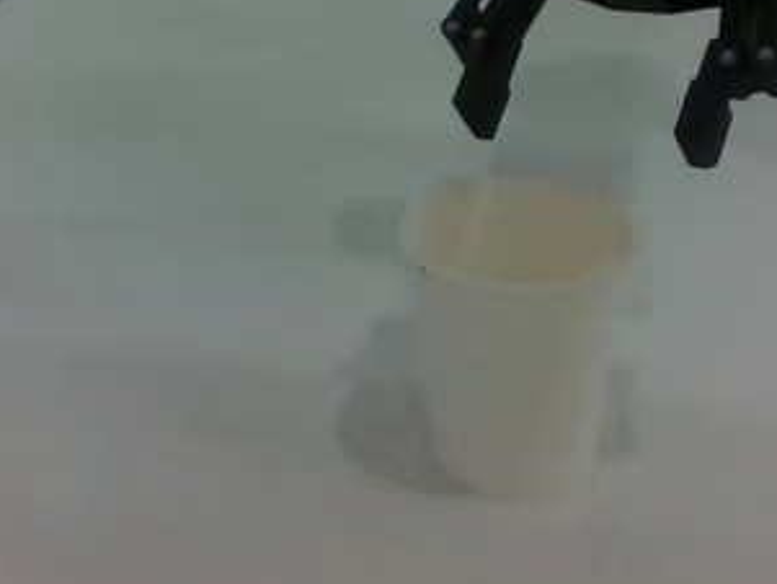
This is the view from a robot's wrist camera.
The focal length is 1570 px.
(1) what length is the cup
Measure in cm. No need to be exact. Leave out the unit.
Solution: 10
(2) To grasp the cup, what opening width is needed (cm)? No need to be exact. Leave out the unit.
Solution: 6
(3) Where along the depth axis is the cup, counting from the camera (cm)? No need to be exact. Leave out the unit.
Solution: 45
